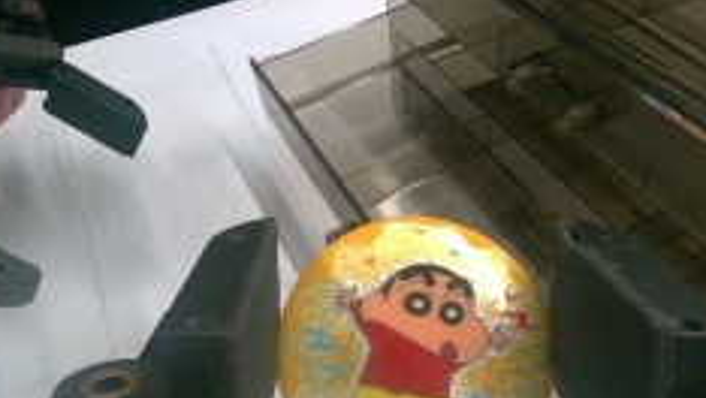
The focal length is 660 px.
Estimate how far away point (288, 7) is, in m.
0.429
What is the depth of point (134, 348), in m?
0.253
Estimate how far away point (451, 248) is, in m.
0.087
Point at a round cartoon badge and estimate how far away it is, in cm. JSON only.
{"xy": [414, 345], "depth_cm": 8.3}
